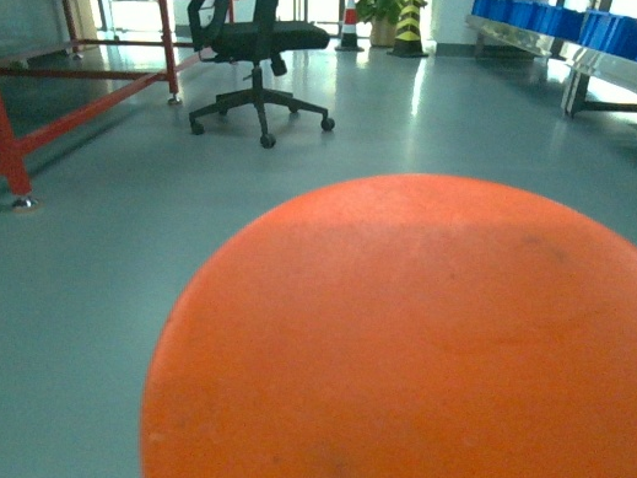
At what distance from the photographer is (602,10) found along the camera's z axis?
238.0cm

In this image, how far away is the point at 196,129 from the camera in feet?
7.236

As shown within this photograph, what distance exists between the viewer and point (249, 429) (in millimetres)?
65

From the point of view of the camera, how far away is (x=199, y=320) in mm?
79

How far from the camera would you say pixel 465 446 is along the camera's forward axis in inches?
2.46

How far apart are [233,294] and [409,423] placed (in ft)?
0.114

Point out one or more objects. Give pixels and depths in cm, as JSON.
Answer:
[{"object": "capacitor", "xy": [444, 376], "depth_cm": 6.9}]

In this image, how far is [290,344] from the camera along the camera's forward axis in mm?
74

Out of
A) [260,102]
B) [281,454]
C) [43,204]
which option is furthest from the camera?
[260,102]

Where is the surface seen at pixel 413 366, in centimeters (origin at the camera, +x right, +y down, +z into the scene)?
(1.3, 1.8, 7.0)

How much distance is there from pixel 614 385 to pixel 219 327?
59 mm

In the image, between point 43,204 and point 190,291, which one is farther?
point 43,204

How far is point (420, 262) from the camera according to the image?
0.276 ft

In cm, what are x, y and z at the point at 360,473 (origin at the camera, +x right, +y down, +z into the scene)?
(0.5, 2.9, 6.0)

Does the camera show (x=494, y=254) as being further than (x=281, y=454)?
Yes

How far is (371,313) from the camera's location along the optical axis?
76mm

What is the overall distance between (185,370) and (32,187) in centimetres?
187.6
